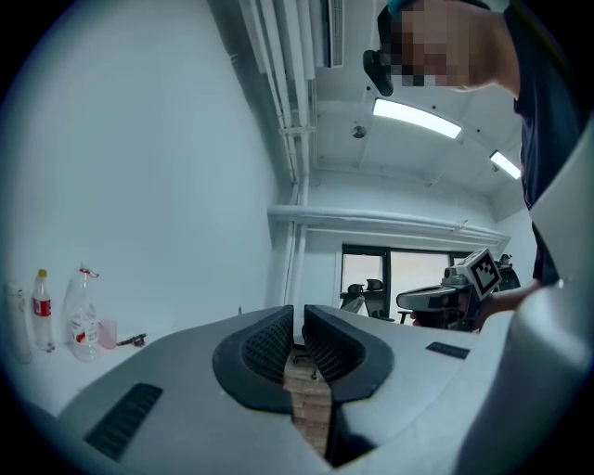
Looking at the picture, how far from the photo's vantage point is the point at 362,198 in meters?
2.365

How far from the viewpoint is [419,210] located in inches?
86.78

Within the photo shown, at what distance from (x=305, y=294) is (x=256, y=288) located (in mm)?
784

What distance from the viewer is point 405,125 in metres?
1.569

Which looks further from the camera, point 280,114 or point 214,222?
point 280,114

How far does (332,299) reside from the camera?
6.817 ft

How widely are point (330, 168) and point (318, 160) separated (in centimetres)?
31.1

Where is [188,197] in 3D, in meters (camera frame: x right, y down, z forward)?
(-0.643, -0.233, 0.684)

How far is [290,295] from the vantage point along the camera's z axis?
1.970 m

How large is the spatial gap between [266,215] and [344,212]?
1.121 meters

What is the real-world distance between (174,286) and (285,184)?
2424mm

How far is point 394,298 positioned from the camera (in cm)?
218.0

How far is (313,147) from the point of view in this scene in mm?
2135

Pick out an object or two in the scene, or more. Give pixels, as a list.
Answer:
- pink cup (109, 333)
- window (398, 277)
- lit ceiling lamp (419, 120)

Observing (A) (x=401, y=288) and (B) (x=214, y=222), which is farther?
(A) (x=401, y=288)

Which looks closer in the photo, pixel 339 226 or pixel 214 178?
pixel 214 178

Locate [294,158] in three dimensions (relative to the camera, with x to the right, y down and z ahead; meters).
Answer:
(-0.056, -1.187, 1.945)

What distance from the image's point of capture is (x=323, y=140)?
2.228 m
